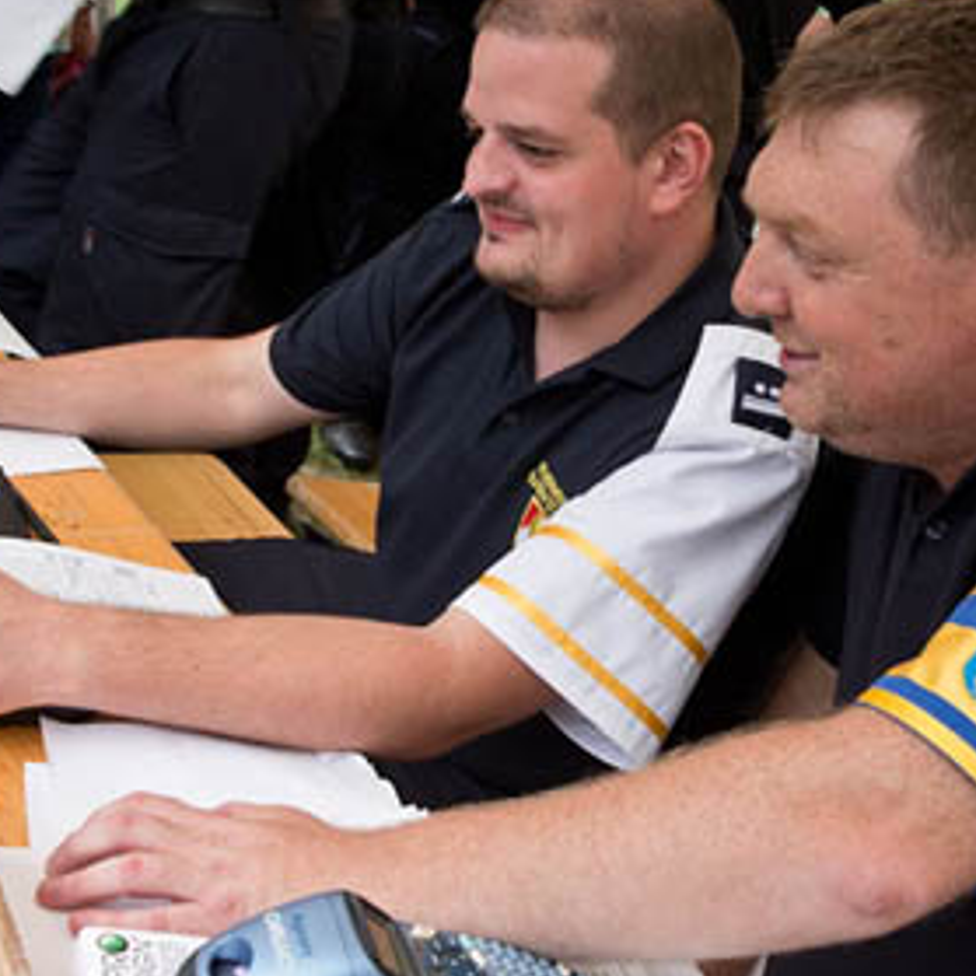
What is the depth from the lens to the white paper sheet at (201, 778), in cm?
124.7
